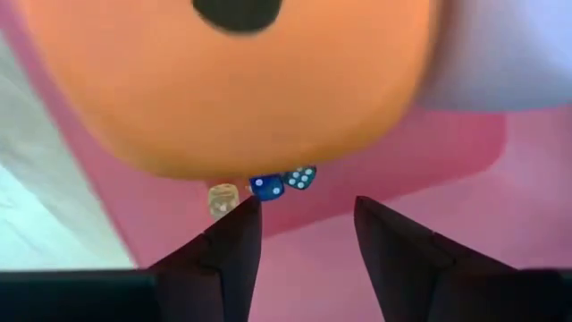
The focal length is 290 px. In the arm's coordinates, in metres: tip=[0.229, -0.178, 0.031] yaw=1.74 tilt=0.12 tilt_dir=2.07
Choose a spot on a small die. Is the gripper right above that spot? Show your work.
Small die: at (266, 184)
Spot straight below the gripper: (299, 176)
Gap right in the image ≈ -0.016 m
Gap up in the image ≈ 0.002 m
Image right, in the arm's axes = (cos(yaw), sin(yaw)) = (cos(1.74), sin(1.74)) = (-0.168, 0.986)
Image up, in the arm's axes = (-sin(yaw), cos(yaw)) = (-0.986, -0.168)
Move = gap right × image right + gap up × image up = -0.016 × (-0.168, 0.986) + 0.002 × (-0.986, -0.168) = (0.001, -0.016) m
New position = tip + move = (0.229, -0.178) + (0.001, -0.016) = (0.230, -0.194) m
Distance to move = √(0.001² + (-0.016)²) = 0.016 m
Lined up (within 0.02 m)? 0.016 < 0.02, so yes
